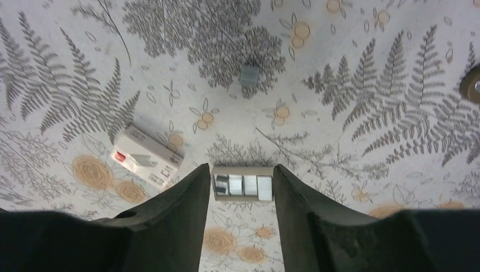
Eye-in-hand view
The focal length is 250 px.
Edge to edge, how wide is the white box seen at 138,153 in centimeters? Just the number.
3.4
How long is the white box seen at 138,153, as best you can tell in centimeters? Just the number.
5.4
